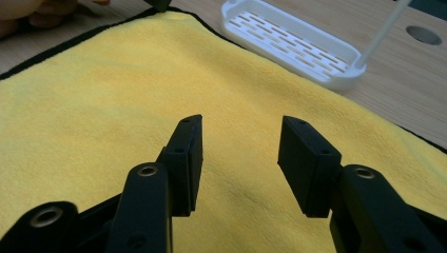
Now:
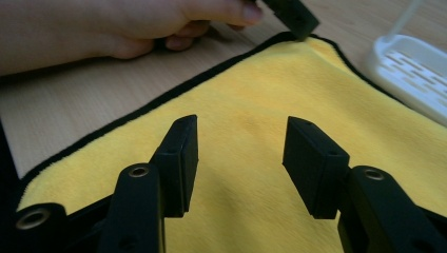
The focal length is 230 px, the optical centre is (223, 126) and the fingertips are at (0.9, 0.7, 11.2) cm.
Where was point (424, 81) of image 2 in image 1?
[264, 31]
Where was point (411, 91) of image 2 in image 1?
[252, 39]
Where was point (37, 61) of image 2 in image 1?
out of view
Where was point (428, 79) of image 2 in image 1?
[267, 30]
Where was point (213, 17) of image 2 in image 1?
out of view
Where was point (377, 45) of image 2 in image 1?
[224, 6]
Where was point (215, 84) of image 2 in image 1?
[80, 50]
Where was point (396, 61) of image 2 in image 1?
[245, 19]
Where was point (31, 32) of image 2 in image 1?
out of view
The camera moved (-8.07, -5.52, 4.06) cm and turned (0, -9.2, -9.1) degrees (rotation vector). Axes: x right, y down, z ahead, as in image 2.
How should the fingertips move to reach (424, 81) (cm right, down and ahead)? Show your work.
Same point in image 1: (264, 31)
Lens distortion: small
Corrected for the turn = (264, 31) rotated by (0, 9.2, 9.1) degrees = (319, 37)
Disparity in x = 319 − 424 = -105 px
Pixels from centre = 319 − 223 = 96 px
Depth = (focal length × move right − pixels from centre × move ahead) ÷ disparity = (230 × (-8.07) − 96 × 4.06) ÷ (-105) = (-1856.1 − 389.76) ÷ (-105) = -2245.86 ÷ (-105) = 21.4 cm
Right of the camera ≈ 18.9 cm
Down from the camera ≈ -4.2 cm
From the fingertips = (right, down, depth) − fingertips = (18.9, -4.2, 21.4) − (0.9, 0.7, 11.2) = (18.0, -4.9, 10.2) cm
Is that point where the fingertips would close? no
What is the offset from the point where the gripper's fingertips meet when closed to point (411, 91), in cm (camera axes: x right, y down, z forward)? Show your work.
Same point in image 1: (252, 39)
Lens distortion: small
Corrected for the turn = (252, 39) rotated by (0, 9.2, 9.1) degrees = (305, 45)
Disparity in x = 305 − 411 = -106 px
Pixels from centre = 305 − 223 = 82 px
Depth = (focal length × move right − pixels from centre × move ahead) ÷ disparity = (230 × (-8.07) − 82 × 4.06) ÷ (-106) = (-1856.1 − 332.92) ÷ (-106) = -2189.02 ÷ (-106) = 20.7 cm
Right of the camera ≈ 17.2 cm
Down from the camera ≈ -3.2 cm
From the fingertips = (right, down, depth) − fingertips = (17.2, -3.2, 20.7) − (0.9, 0.7, 11.2) = (16.3, -3.9, 9.5) cm
Is that point where the fingertips would close? no
